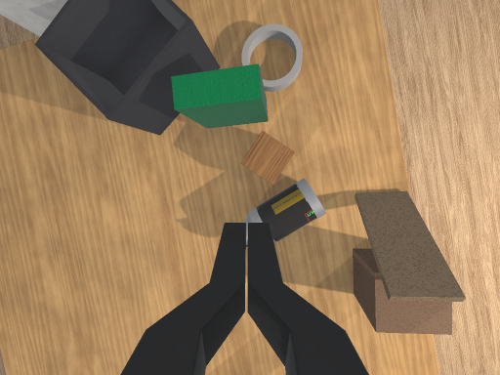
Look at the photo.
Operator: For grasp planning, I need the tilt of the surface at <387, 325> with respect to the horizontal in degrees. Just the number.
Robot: 0
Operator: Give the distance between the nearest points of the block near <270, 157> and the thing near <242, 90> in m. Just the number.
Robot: 0.023
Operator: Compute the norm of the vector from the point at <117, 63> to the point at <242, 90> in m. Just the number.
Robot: 0.283
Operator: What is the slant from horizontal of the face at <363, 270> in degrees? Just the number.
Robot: 90
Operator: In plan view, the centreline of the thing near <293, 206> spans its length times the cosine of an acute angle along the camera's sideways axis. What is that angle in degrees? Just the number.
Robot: 32
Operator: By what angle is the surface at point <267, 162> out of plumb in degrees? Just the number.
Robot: 90
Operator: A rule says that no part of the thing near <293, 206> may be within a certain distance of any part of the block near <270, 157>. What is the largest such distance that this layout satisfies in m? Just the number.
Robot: 0.016
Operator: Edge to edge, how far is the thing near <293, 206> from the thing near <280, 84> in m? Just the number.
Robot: 0.150
